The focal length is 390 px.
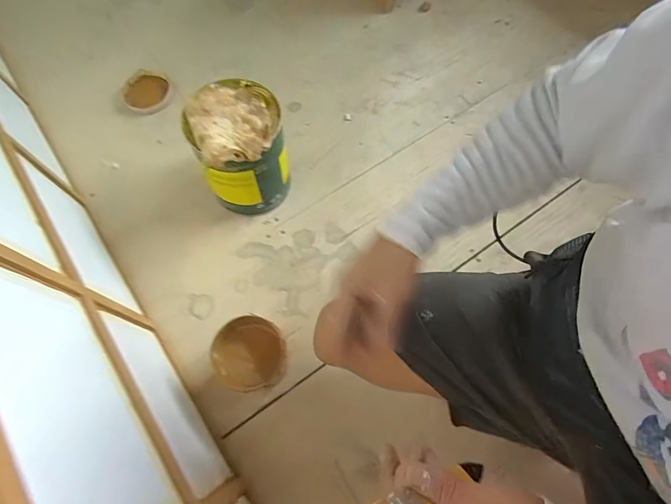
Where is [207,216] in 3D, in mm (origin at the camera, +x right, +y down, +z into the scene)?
(-266, -75, 819)

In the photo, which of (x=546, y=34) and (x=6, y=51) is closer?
(x=6, y=51)

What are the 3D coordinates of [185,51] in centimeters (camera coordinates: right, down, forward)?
(-36.6, -49.2, 96.5)

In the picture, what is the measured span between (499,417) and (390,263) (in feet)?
0.886

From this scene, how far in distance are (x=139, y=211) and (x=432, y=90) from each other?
71.4cm

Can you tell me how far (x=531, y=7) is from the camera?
1076mm

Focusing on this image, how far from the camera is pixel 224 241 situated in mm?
795

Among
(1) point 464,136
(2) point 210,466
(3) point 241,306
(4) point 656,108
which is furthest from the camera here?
(1) point 464,136

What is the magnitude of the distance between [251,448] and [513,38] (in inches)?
43.83

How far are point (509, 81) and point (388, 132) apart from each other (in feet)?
1.081

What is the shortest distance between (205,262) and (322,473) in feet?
1.424

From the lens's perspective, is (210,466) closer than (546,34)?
Yes

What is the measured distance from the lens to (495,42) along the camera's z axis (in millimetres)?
988

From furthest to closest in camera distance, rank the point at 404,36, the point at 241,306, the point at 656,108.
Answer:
1. the point at 404,36
2. the point at 241,306
3. the point at 656,108

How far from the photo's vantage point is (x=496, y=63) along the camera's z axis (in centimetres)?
94.9

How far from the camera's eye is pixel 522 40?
1010 millimetres

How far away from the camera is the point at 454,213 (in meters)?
0.371

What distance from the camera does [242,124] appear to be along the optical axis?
0.637 m

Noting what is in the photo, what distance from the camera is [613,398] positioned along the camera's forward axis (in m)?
0.309

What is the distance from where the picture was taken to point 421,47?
3.170 ft

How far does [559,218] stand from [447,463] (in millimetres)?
526

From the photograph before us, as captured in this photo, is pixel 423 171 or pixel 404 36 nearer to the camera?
pixel 423 171

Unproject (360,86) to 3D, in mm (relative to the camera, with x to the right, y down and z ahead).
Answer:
(60, -390, 930)
